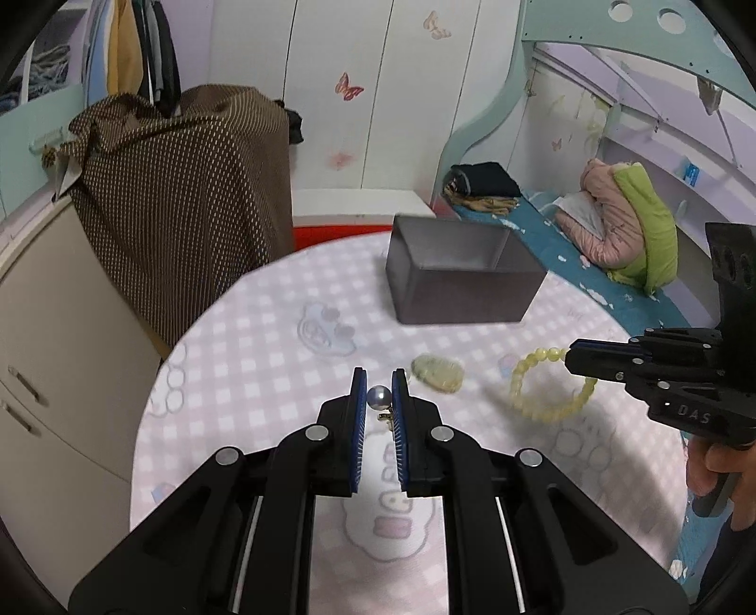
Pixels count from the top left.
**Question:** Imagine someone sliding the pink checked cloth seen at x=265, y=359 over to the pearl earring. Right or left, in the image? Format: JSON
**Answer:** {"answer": "right"}

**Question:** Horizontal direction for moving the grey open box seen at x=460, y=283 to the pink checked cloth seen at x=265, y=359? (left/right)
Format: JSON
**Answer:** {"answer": "left"}

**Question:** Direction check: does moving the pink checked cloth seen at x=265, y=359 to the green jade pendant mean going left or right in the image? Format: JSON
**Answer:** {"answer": "right"}

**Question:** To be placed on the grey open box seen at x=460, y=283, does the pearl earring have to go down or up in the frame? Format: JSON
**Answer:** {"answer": "up"}

